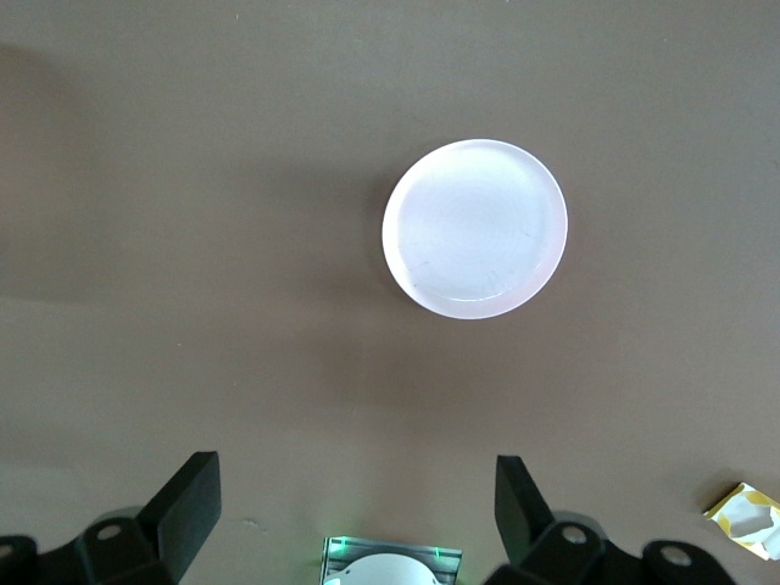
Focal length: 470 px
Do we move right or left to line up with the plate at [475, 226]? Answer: right
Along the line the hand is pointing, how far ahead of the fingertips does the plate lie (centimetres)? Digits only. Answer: 32.5
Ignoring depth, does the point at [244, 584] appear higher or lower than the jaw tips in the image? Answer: lower
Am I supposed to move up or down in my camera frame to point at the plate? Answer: up
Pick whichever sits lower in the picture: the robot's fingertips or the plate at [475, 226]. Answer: the robot's fingertips
